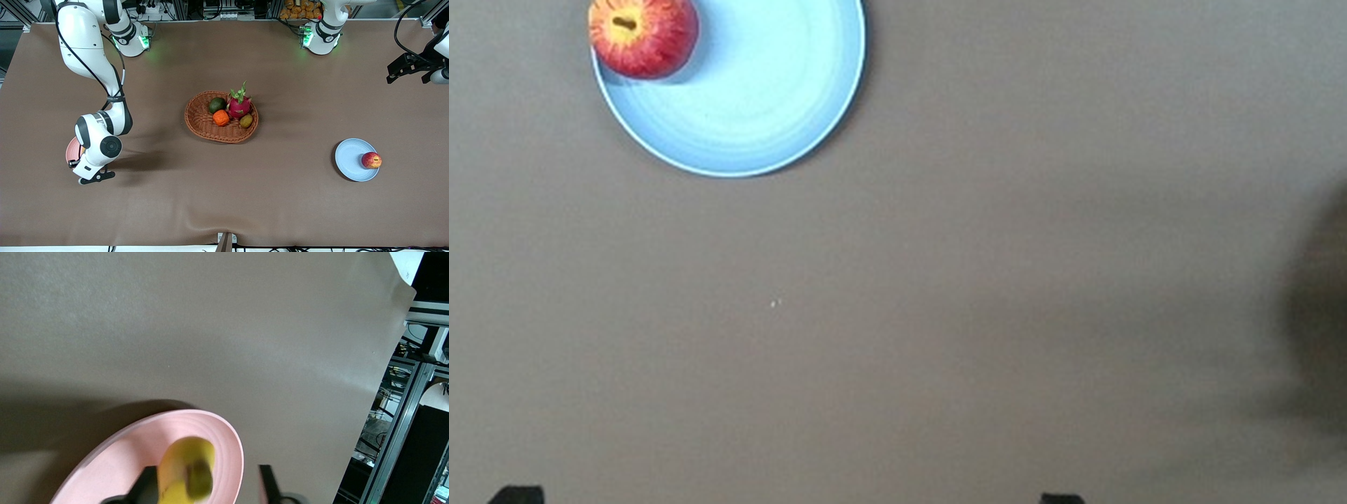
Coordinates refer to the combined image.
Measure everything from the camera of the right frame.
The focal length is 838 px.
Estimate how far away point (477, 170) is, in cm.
65.0
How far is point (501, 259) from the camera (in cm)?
66.0
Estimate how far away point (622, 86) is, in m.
0.618
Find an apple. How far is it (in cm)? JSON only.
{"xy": [645, 28], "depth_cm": 56.6}
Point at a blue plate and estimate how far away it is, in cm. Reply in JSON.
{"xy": [775, 47], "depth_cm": 61.7}
